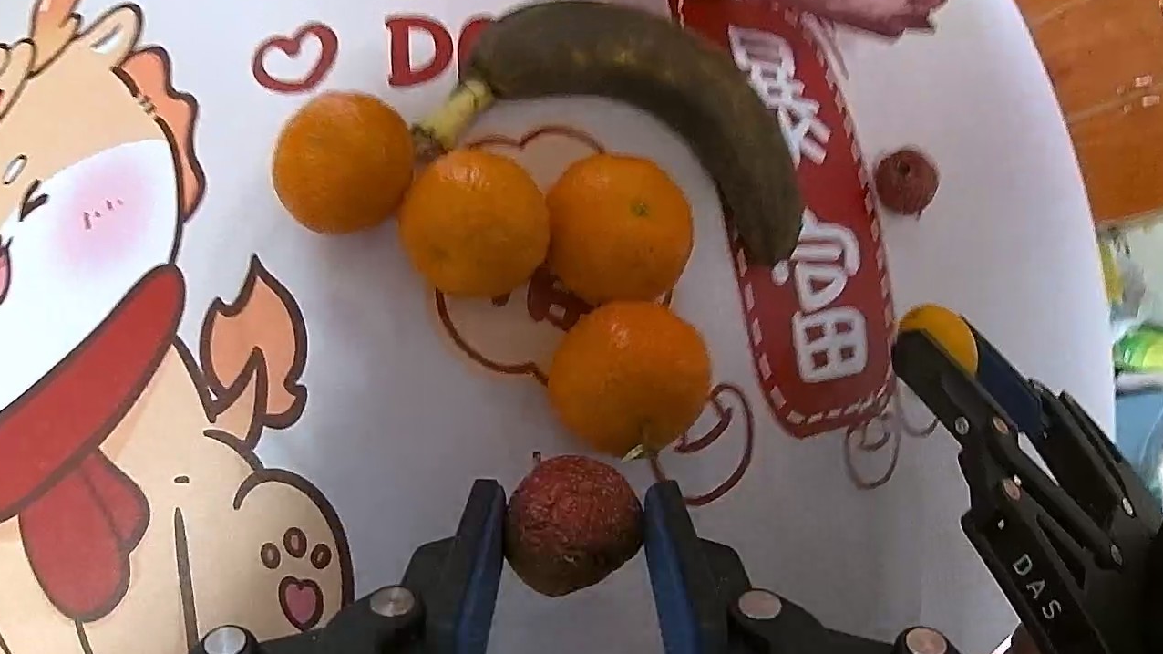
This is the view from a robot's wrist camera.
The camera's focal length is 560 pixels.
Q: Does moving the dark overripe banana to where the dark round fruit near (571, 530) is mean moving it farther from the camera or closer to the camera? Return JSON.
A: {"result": "closer"}
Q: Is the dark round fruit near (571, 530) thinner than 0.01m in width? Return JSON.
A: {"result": false}
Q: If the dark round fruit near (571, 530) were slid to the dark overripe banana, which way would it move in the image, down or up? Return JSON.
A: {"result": "up"}
